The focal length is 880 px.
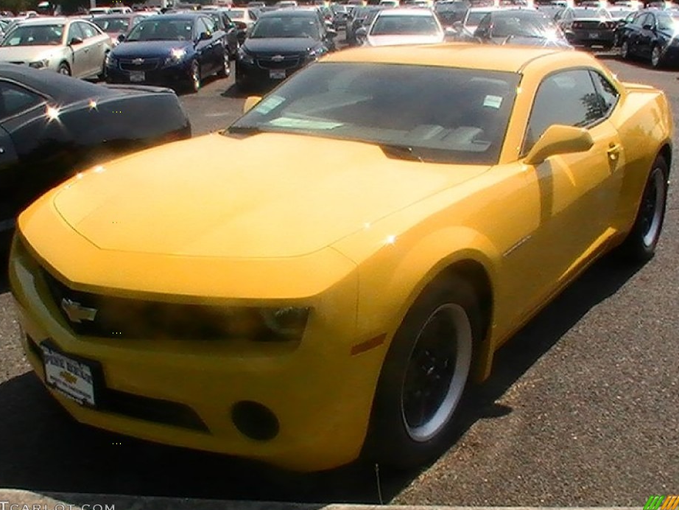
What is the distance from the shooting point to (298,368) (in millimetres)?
2789

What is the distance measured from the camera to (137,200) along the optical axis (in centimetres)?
353

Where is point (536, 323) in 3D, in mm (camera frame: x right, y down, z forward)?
(1108, 387, 4942)

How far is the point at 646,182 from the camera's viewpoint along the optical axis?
5540 mm

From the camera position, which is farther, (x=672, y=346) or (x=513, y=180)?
(x=672, y=346)

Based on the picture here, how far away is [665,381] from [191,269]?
2495mm

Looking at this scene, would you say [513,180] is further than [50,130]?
No

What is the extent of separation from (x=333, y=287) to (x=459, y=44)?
2848 millimetres

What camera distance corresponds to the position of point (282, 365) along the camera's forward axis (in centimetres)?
279

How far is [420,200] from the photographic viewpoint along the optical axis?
344 centimetres

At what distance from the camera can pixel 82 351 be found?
3016mm

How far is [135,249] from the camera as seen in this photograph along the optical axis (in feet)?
10.1

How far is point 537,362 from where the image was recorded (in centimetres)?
444

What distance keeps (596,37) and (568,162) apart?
2448 centimetres

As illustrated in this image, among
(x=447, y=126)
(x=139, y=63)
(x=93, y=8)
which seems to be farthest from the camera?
(x=93, y=8)

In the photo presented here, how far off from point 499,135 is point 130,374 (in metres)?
2.10

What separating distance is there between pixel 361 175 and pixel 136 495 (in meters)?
1.57

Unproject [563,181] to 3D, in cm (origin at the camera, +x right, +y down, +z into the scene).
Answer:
(110, -36, 429)

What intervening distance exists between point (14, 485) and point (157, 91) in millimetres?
4157

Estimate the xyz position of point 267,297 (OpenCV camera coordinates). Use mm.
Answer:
(-228, 134, 2793)

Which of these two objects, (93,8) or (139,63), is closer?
(139,63)

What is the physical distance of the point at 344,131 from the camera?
14.3ft

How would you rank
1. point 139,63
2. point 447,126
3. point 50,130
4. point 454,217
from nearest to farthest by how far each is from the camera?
point 454,217
point 447,126
point 50,130
point 139,63
